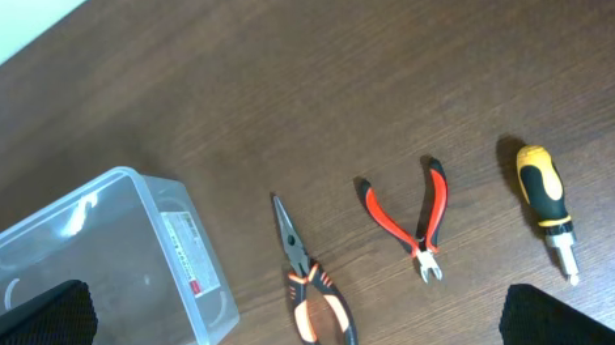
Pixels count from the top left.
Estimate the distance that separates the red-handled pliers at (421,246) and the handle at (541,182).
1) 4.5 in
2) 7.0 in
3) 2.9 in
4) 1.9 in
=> 1
